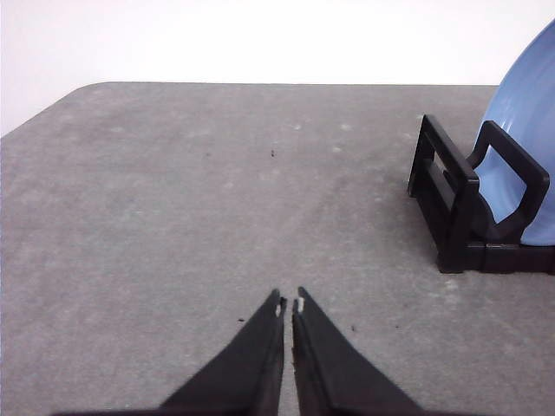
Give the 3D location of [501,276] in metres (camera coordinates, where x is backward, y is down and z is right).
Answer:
(-0.294, 0.051, 0.158)

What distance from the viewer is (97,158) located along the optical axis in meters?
0.456

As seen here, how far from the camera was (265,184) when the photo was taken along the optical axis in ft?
1.335

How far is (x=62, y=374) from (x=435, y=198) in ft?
0.954

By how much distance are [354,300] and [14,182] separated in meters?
0.369

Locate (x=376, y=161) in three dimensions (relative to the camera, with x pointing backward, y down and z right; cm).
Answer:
(-44.9, -5.2, 10.1)

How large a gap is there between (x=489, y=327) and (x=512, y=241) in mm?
70

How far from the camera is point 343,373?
0.078 metres

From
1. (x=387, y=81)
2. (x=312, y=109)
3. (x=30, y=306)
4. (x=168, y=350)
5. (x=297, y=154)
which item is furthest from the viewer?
(x=387, y=81)

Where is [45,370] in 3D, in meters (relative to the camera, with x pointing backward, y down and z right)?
(-0.228, 0.094, -0.140)

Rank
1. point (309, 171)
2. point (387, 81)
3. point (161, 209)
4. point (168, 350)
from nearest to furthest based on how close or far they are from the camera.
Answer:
point (168, 350)
point (161, 209)
point (309, 171)
point (387, 81)

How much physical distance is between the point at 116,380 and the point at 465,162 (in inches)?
10.26

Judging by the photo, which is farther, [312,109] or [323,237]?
[312,109]

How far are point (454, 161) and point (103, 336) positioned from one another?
0.859ft

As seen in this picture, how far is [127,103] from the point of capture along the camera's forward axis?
61.6 cm

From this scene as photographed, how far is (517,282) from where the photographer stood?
28.8 centimetres

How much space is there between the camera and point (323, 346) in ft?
0.289

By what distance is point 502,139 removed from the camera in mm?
317

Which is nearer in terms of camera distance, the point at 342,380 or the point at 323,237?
the point at 342,380

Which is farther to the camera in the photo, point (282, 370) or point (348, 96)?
point (348, 96)

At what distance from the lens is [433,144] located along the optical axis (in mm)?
332

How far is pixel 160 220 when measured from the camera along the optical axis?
352 millimetres

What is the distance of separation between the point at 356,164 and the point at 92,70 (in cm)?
53.1
